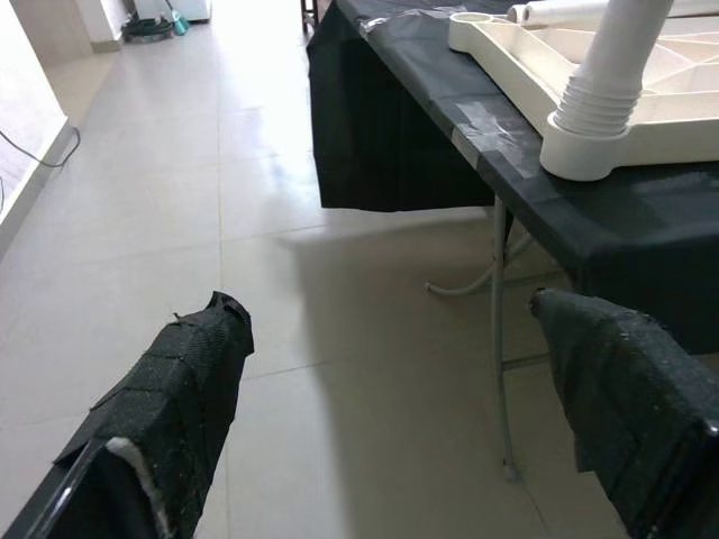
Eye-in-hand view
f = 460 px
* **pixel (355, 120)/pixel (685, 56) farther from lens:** Pixel (355, 120).
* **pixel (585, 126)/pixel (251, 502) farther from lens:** Pixel (251, 502).
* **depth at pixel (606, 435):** 7.8 centimetres.
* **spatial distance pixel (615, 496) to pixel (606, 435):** 0.9 centimetres.
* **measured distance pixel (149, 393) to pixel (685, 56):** 61.0 centimetres.
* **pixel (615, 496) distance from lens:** 7.4 centimetres.
